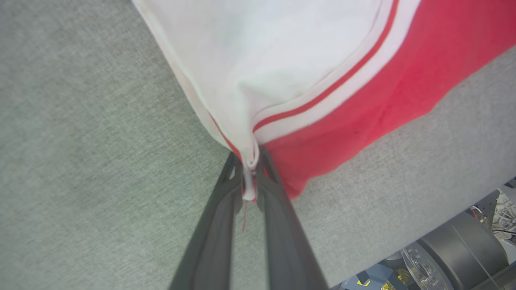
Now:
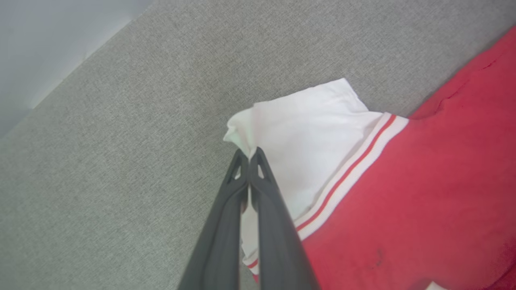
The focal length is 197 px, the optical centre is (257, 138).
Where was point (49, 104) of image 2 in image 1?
out of view
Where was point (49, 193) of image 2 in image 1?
out of view
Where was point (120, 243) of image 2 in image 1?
out of view
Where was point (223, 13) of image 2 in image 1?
out of view
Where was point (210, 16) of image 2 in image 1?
out of view
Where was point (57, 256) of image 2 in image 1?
out of view
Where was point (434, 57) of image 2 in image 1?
out of view
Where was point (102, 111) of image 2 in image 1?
out of view
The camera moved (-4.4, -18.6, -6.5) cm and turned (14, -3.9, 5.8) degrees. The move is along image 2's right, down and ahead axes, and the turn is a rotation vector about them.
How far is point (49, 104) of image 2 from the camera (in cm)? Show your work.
In image 1: out of view, so can't triangulate
Depth by eye ≈ 17.7 cm
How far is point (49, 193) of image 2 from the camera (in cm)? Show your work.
In image 1: out of view, so can't triangulate
Depth by eye ≈ 16.8 cm
